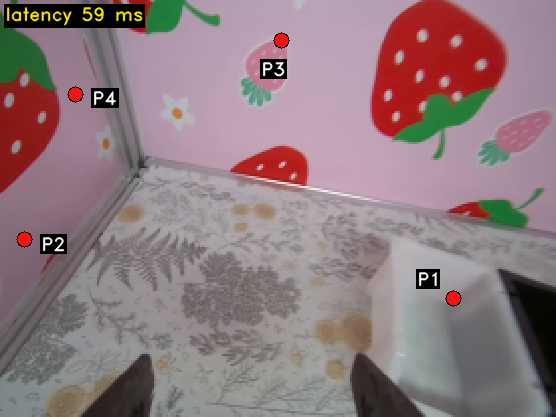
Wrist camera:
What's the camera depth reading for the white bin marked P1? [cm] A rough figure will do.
35 cm
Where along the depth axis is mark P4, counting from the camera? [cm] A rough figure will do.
36 cm
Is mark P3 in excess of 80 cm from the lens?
nope
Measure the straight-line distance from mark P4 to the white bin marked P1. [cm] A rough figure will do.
60 cm
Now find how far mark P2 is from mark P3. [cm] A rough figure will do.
43 cm
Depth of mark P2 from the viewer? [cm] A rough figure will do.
32 cm
